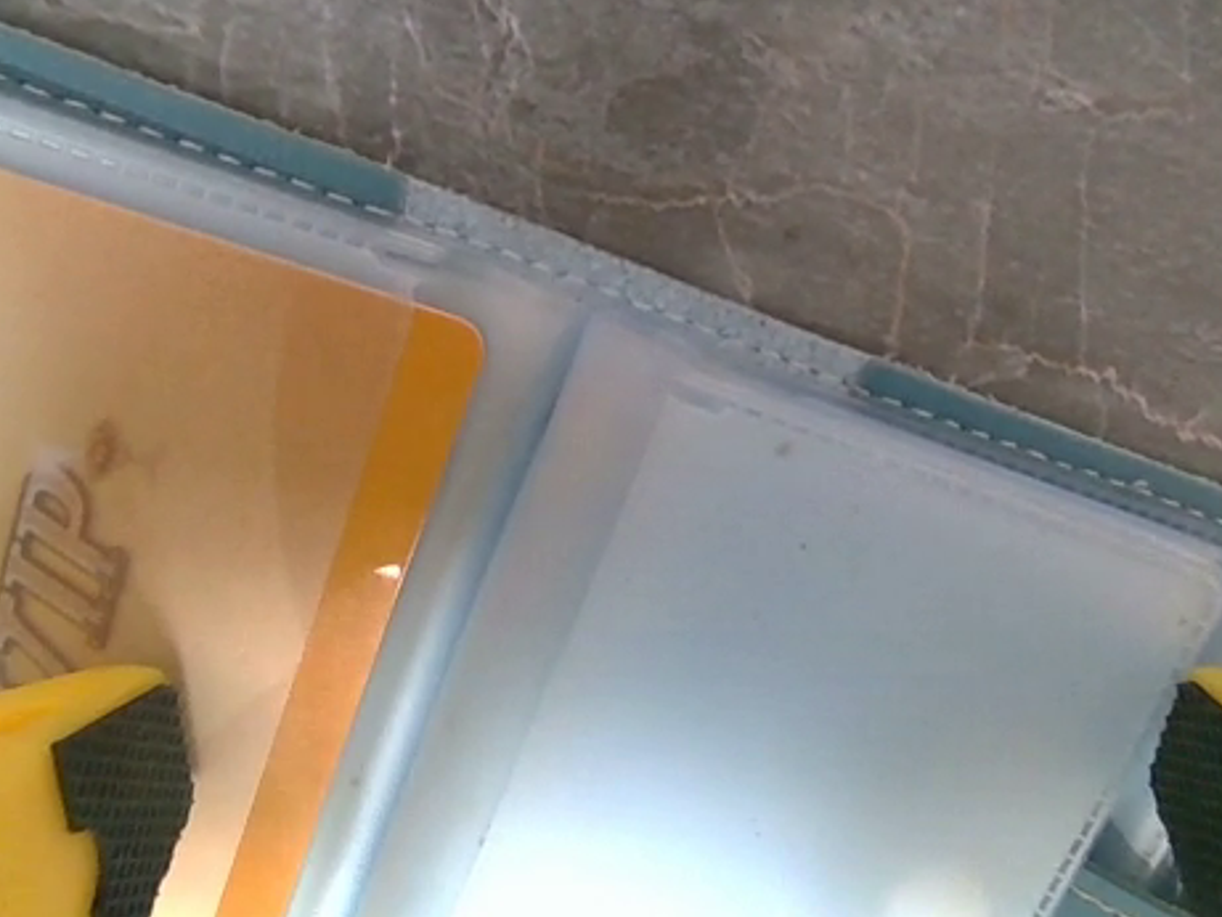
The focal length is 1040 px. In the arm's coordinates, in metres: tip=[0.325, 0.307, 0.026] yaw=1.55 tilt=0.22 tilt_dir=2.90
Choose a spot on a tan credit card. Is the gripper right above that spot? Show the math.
Tan credit card: pixel (112, 433)
Spot straight below the gripper: (670, 696)
Error right in the image ≈ -0.048 m
Error up in the image ≈ 0.026 m
Image right, in the arm's axes = (cos(yaw), sin(yaw)) = (cos(1.55), sin(1.55)) = (0.021, 1.000)
Image up, in the arm's axes = (-sin(yaw), cos(yaw)) = (-1.000, 0.021)
Move = error right × image right + error up × image up = -0.048 × (0.021, 1.000) + 0.026 × (-1.000, 0.021) = (-0.027, -0.047) m
Goal = tip + move = (0.325, 0.307) + (-0.027, -0.047) = (0.298, 0.260) m
Distance to move = √((-0.027)² + (-0.047)²) = 0.054 m
Lined up (within 0.02 m)? 0.054 ≥ 0.02, so no
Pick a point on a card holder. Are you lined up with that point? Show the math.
Card holder: pixel (637, 398)
Spot straight below the gripper: (670, 696)
Error right in the image ≈ -0.003 m
Error up in the image ≈ 0.028 m
Image right, in the arm's axes = (cos(yaw), sin(yaw)) = (cos(1.55), sin(1.55)) = (0.021, 1.000)
Image up, in the arm's axes = (-sin(yaw), cos(yaw)) = (-1.000, 0.021)
Move = error right × image right + error up × image up = -0.003 × (0.021, 1.000) + 0.028 × (-1.000, 0.021) = (-0.028, -0.002) m
Goal = tip + move = (0.325, 0.307) + (-0.028, -0.002) = (0.297, 0.305) m
Distance to move = √((-0.028)² + (-0.002)²) = 0.028 m
Lined up (within 0.02 m)? 0.028 ≥ 0.02, so no
